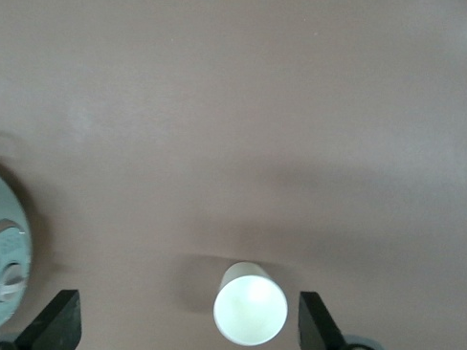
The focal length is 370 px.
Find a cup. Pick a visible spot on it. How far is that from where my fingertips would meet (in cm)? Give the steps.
Where the fingertips would meet: at (189, 311), depth ≈ 16.4 cm
Cup: at (250, 304), depth ≈ 39.7 cm
Forward = object depth - fingertip depth = 39.7 - 16.4 = 23.3 cm
Right of the fingertips ≈ 5.1 cm
Down from the fingertips ≈ 8.1 cm
Total distance = sqrt(forward^2 + right^2 + down^2) = sqrt(23.3^2 + 5.1^2 + 8.1^2) = 25.2 cm
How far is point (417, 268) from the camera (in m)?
0.48
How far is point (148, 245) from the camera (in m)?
0.47
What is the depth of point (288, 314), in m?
0.48
